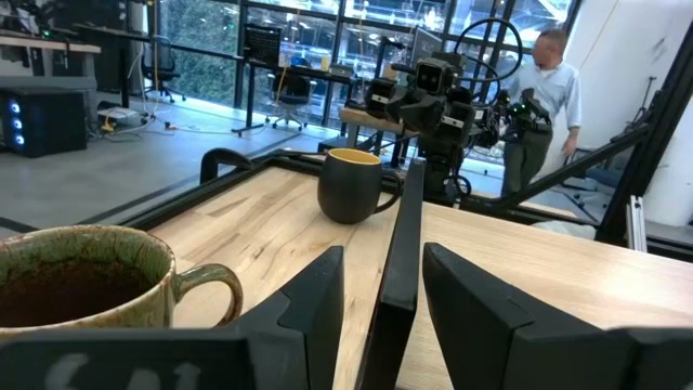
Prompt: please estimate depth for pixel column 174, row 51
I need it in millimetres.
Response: about 5071 mm

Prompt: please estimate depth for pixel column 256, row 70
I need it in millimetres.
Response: about 4795 mm

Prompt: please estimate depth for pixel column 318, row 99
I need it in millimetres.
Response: about 4682 mm

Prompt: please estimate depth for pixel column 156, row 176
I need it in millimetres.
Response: about 3197 mm

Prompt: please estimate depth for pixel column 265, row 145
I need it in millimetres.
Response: about 4204 mm

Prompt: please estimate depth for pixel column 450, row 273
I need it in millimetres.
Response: about 82 mm

